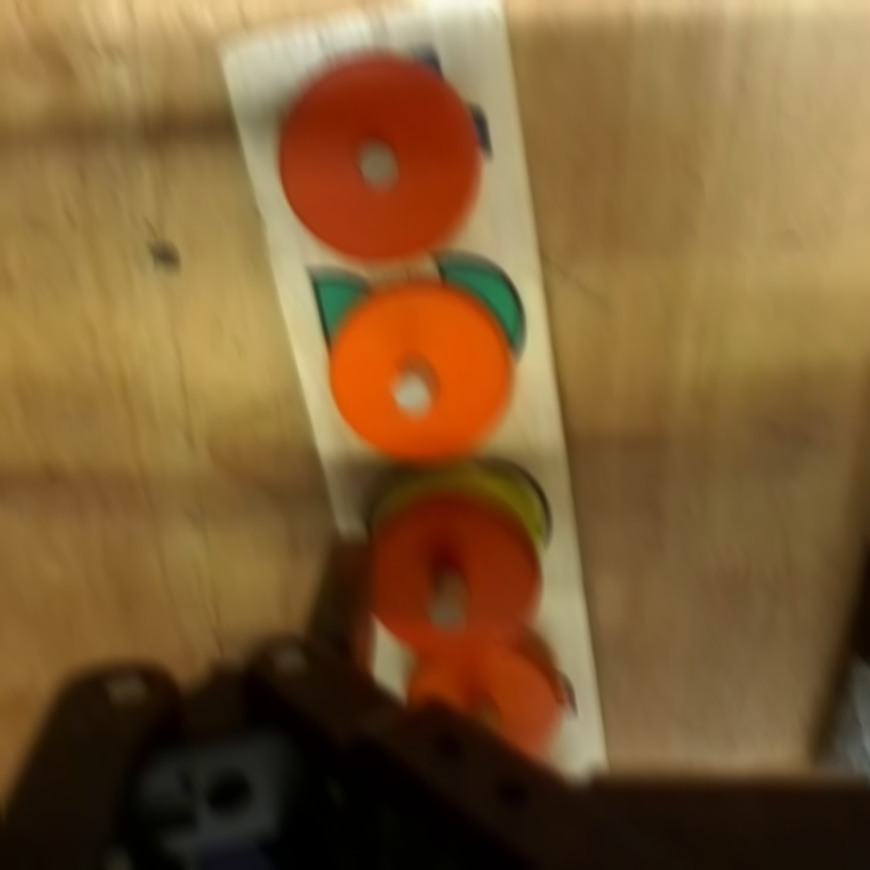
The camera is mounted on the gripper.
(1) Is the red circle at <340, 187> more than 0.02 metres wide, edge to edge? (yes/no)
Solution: yes
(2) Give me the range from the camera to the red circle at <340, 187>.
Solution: 0.163 metres
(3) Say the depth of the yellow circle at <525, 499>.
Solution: 0.194 metres
